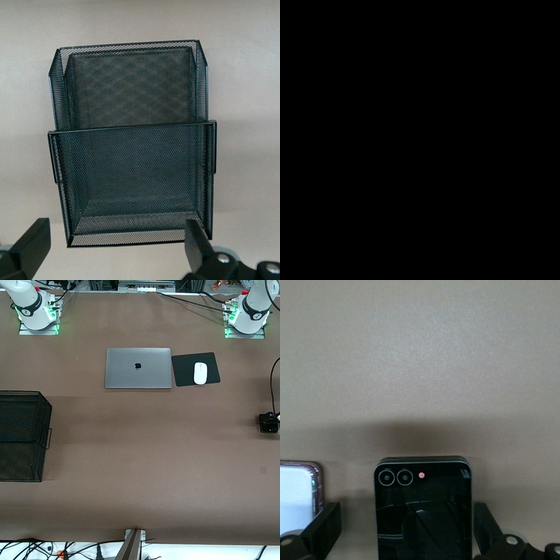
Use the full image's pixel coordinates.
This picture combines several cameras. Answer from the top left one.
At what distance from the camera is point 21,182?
515 mm

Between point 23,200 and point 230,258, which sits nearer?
point 230,258

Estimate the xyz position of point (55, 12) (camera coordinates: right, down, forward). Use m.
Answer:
(-0.165, -0.249, 0.443)

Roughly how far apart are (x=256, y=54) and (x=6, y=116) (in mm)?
537

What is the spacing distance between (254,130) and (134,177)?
281 mm

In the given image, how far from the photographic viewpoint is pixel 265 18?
453 millimetres

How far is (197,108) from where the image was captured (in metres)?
0.423

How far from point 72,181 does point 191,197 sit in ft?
0.851

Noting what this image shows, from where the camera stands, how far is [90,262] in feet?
1.838

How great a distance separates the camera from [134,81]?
473 millimetres

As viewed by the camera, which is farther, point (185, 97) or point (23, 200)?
point (23, 200)

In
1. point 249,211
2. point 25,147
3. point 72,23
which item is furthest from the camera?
point 249,211

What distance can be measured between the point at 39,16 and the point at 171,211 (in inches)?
18.69

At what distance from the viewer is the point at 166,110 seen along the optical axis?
48.8 centimetres

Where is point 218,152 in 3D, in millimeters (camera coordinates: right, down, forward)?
(173, 28, 508)

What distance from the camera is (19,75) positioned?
466mm

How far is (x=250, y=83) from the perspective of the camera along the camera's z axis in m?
0.479
